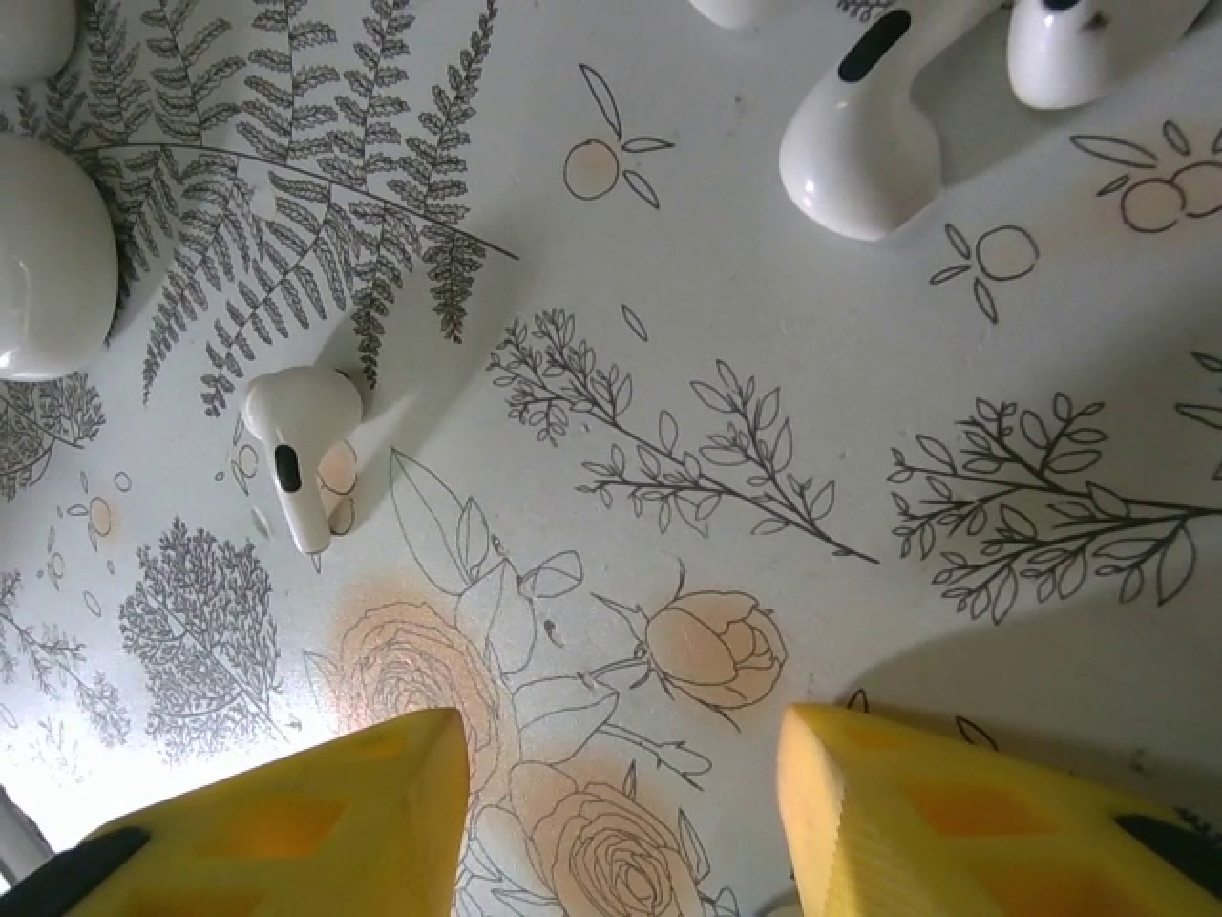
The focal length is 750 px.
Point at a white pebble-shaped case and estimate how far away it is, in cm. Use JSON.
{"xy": [48, 251], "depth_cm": 14.3}
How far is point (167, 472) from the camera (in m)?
0.15
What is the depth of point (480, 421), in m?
0.11
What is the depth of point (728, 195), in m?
0.09
